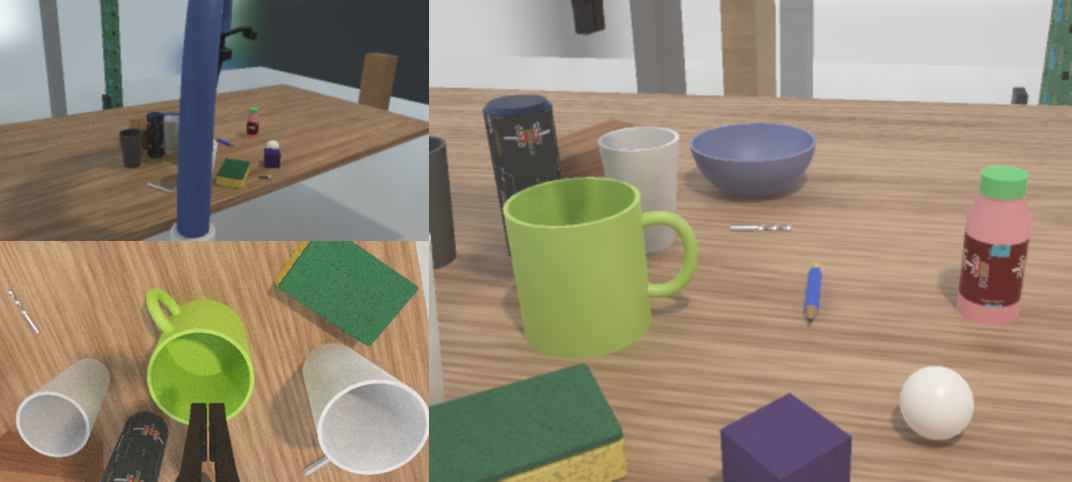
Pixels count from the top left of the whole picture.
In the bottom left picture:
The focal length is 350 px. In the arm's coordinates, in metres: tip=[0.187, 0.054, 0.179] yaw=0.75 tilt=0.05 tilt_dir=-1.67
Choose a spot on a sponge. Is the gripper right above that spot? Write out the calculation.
Sponge: at (344, 284)
Spot straight below the gripper: (211, 332)
Offset right in the image ≈ 0.124 m
Offset up in the image ≈ 0.026 m
Image right, in the arm's axes = (cos(yaw), sin(yaw)) = (cos(0.75), sin(0.75)) = (0.732, 0.682)
Image up, in the arm's axes = (-sin(yaw), cos(yaw)) = (-0.682, 0.732)
Move = offset right · image right + offset up · image up = 0.124 · (0.732, 0.682) + 0.026 · (-0.682, 0.732) = (0.073, 0.104) m
Target = tip + move = (0.187, 0.054) + (0.073, 0.104) = (0.260, 0.158) m
Distance to move = √(0.073² + 0.104²) = 0.127 m
Lined up (within 0.02 m)? 0.127 ≥ 0.02, so no
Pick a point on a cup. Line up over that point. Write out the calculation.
Cup: at (363, 413)
Spot straight below the gripper: (211, 332)
Offset right in the image ≈ 0.149 m
Offset up in the image ≈ -0.102 m
Image right, in the arm's axes = (cos(yaw), sin(yaw)) = (cos(0.75), sin(0.75)) = (0.732, 0.682)
Image up, in the arm's axes = (-sin(yaw), cos(yaw)) = (-0.682, 0.732)
Move = offset right · image right + offset up · image up = 0.149 · (0.732, 0.682) + (-0.102) · (-0.682, 0.732) = (0.179, 0.027) m
Target = tip + move = (0.187, 0.054) + (0.179, 0.027) = (0.366, 0.081) m
Distance to move = √(0.179² + 0.027²) = 0.181 m
Lined up before the move (within 0.02 m)? 0.181 ≥ 0.02, so no
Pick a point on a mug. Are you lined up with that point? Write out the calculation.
Mug: at (198, 357)
Spot straight below the gripper: (211, 332)
Offset right in the image ≈ -0.016 m
Offset up in the image ≈ -0.061 m
Image right, in the arm's axes = (cos(yaw), sin(yaw)) = (cos(0.75), sin(0.75)) = (0.732, 0.682)
Image up, in the arm's axes = (-sin(yaw), cos(yaw)) = (-0.682, 0.732)
Move = offset right · image right + offset up · image up = -0.016 · (0.732, 0.682) + (-0.061) · (-0.682, 0.732) = (0.030, -0.056) m
Target = tip + move = (0.187, 0.054) + (0.030, -0.056) = (0.217, -0.002) m
Distance to move = √(0.030² + (-0.056)²) = 0.064 m
Lined up (within 0.02 m)? 0.064 ≥ 0.02, so no
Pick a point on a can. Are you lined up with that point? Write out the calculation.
Can: at (130, 476)
Spot straight below the gripper: (211, 332)
Offset right in the image ≈ -0.072 m
Offset up in the image ≈ -0.131 m
Image right, in the arm's axes = (cos(yaw), sin(yaw)) = (cos(0.75), sin(0.75)) = (0.732, 0.682)
Image up, in the arm's axes = (-sin(yaw), cos(yaw)) = (-0.682, 0.732)
Move = offset right · image right + offset up · image up = -0.072 · (0.732, 0.682) + (-0.131) · (-0.682, 0.732) = (0.037, -0.145) m
Target = tip + move = (0.187, 0.054) + (0.037, -0.145) = (0.224, -0.091) m
Distance to move = √(0.037² + (-0.145)²) = 0.150 m
Lined up (within 0.02 m)? 0.150 ≥ 0.02, so no
